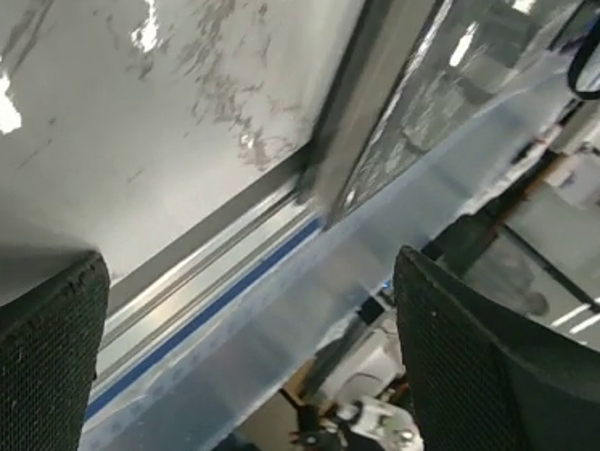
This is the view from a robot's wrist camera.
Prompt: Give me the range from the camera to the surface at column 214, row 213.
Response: 0.183 m

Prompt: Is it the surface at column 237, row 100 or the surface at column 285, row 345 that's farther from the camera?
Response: The surface at column 285, row 345

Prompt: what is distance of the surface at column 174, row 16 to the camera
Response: 0.101 m

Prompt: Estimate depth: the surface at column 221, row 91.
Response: 0.132 m

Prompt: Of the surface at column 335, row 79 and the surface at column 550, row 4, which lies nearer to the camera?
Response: The surface at column 335, row 79

